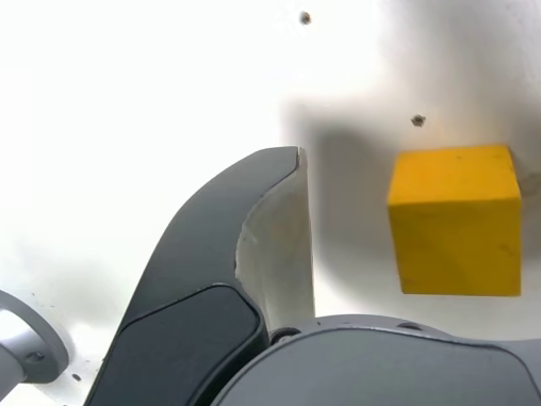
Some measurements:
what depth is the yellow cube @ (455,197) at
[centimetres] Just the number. 13.5
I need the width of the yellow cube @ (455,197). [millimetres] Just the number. 40
